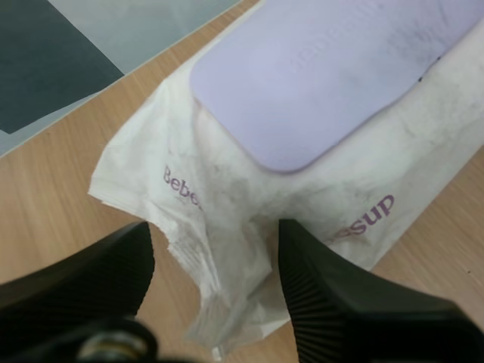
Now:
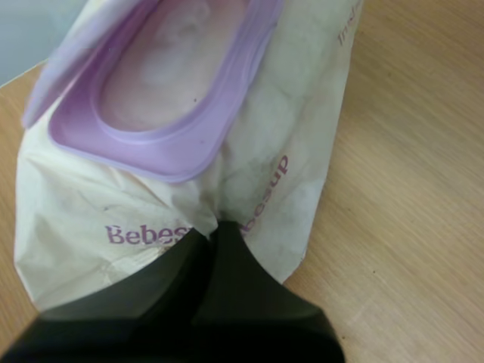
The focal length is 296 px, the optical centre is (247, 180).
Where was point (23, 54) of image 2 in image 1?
[149, 44]
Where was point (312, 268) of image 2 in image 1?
[402, 258]
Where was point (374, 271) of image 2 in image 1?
[469, 271]
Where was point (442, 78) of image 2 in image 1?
out of view
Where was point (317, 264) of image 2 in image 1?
[407, 255]
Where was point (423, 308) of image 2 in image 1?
out of view
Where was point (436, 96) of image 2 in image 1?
out of view
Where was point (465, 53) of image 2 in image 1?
out of view
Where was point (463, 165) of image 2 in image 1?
out of view
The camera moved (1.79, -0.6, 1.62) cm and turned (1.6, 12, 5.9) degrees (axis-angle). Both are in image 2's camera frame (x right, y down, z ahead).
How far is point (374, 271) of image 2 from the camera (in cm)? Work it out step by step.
Same point in image 1: (469, 271)
Lens distortion: small
Corrected for the turn = (469, 271) rotated by (-1.6, -12, -5.9) degrees = (393, 251)
Disparity in y = 251 - 271 = -20 px
Pixels from centre = 251 - 180 = 71 px
Depth = (focal length × move down - pixels from centre × move ahead) / disparity = (296 × (-0.6) - 71 × 1.62) / (-20) = (-177.6 - 115.02) / (-20) = -292.62 / (-20) = 14.6 cm
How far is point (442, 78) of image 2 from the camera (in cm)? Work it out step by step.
Same point in image 1: out of view, so can't triangulate
Estimated depth ≈ 18.2 cm
